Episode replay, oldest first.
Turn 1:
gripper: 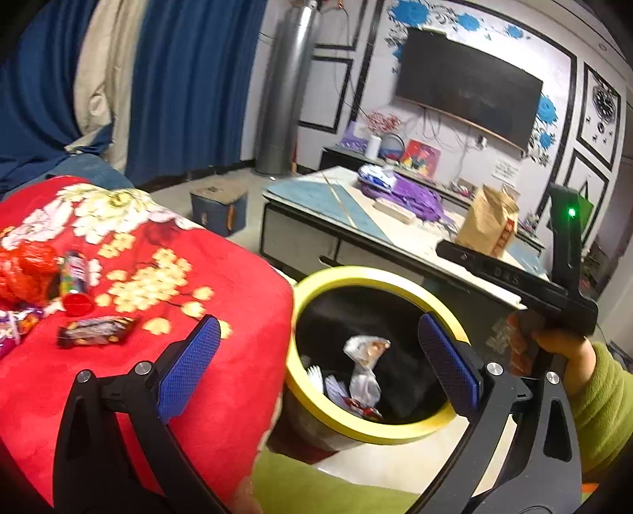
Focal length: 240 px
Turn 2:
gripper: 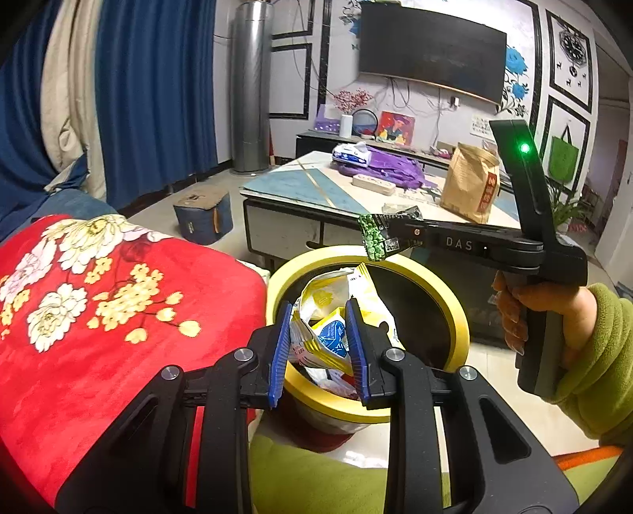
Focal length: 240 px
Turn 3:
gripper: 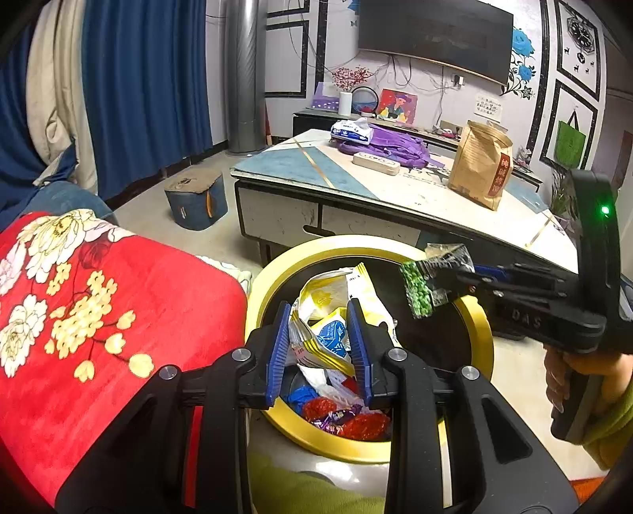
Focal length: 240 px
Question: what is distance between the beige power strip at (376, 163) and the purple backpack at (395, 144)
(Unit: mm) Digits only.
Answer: 218

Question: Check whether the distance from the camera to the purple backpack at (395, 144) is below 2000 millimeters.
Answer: yes

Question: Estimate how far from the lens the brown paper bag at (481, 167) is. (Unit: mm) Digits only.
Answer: 575

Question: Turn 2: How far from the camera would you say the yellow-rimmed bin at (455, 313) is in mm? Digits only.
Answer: 288

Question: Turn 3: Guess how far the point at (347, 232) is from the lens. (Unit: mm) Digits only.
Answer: 710

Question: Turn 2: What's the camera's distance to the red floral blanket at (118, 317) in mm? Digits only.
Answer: 162

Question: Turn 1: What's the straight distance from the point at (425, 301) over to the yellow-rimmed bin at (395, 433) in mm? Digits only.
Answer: 233

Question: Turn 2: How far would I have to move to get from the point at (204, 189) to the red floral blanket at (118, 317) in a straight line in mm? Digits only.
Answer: 1327

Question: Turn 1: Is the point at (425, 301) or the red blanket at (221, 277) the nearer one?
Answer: red blanket at (221, 277)

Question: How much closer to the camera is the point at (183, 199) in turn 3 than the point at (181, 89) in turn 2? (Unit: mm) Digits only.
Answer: 385

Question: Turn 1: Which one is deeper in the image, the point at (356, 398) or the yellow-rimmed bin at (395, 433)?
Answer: point at (356, 398)

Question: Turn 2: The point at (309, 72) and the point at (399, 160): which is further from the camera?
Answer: point at (309, 72)

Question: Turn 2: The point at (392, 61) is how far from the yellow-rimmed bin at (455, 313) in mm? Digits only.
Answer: 2070

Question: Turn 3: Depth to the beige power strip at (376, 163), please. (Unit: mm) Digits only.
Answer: 753

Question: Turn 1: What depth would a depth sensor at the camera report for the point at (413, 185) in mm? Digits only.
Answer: 1084

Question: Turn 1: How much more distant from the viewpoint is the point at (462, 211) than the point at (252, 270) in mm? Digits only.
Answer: 1308

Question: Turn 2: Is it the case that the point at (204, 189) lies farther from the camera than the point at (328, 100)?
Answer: no

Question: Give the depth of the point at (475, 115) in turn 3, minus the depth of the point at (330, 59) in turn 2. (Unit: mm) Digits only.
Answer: -284

